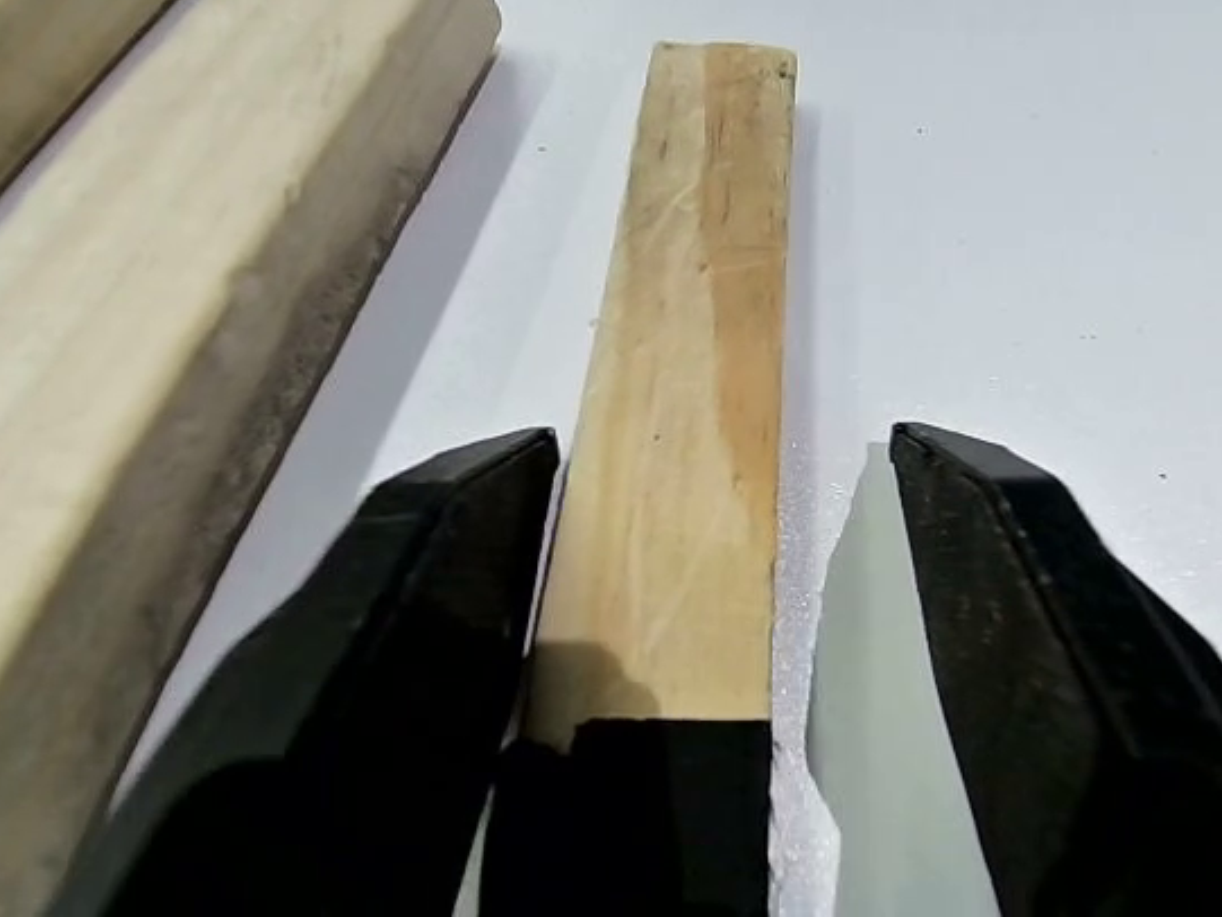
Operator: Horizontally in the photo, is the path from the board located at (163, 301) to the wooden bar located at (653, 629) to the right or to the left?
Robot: right
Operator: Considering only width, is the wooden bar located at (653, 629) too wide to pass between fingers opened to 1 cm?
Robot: yes
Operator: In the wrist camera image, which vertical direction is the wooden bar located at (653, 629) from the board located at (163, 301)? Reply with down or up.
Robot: down
